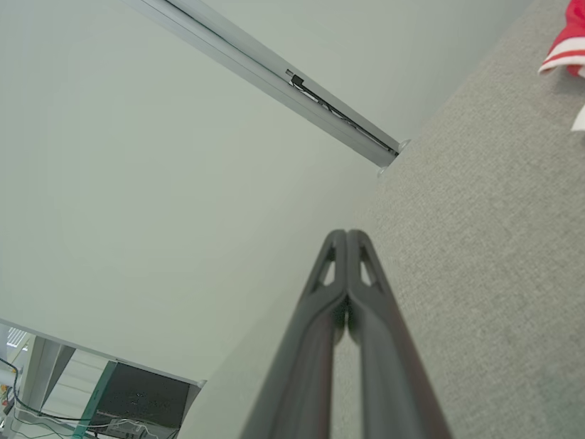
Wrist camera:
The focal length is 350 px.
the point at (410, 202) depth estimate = 30.5 centimeters.
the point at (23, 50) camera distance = 66.7 centimeters.
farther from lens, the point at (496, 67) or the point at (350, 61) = The point at (350, 61).
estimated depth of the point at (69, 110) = 72.0 centimeters.
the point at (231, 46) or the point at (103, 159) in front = The point at (231, 46).
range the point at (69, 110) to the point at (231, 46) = 33.8 centimeters.
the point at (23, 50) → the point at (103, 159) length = 21.7 centimeters.
